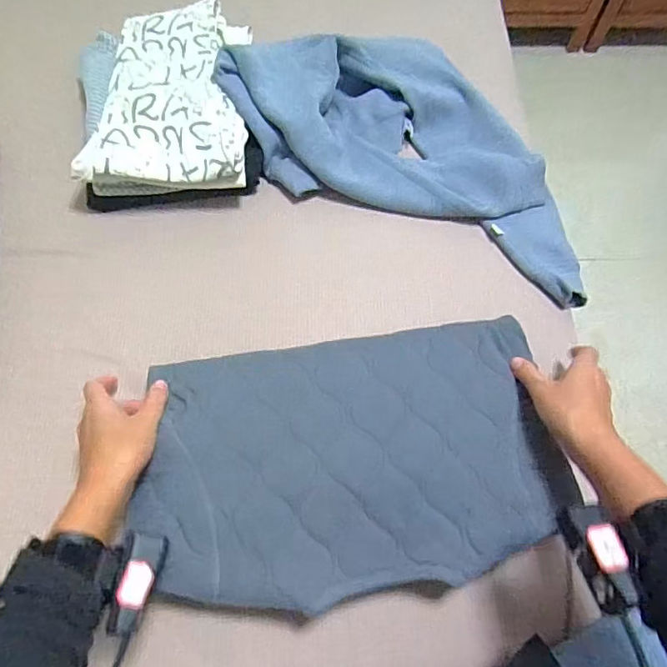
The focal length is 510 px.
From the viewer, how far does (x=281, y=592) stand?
1.429 ft

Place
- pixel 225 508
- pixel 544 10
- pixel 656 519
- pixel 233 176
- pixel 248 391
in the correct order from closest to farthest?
pixel 656 519
pixel 225 508
pixel 248 391
pixel 233 176
pixel 544 10

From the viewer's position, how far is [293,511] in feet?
1.497

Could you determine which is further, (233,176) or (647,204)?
(647,204)

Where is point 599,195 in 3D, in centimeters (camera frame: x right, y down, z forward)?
(90.0, -46.7, 174.2)

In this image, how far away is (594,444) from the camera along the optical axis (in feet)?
1.366

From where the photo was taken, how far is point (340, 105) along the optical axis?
27.26 inches

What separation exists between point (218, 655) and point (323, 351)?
291 millimetres

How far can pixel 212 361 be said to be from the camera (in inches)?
21.04

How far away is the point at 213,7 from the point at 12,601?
0.697 m

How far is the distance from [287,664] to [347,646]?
5.6cm

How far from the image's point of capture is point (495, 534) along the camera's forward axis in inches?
18.10

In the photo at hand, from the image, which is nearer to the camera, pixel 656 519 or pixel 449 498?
pixel 656 519

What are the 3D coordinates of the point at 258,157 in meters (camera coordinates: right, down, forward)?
(-0.096, -0.226, 0.661)

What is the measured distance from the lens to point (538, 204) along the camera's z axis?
2.197ft

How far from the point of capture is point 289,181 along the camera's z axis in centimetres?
66.1

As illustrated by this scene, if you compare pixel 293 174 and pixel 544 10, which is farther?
pixel 544 10

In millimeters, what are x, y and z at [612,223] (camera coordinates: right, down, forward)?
(924, -363, 1704)

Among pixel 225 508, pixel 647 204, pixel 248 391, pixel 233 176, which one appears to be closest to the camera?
pixel 225 508

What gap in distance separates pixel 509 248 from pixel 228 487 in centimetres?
43.2

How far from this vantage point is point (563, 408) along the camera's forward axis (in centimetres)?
45.0

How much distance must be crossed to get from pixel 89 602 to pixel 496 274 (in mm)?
529

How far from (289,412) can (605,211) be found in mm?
1629
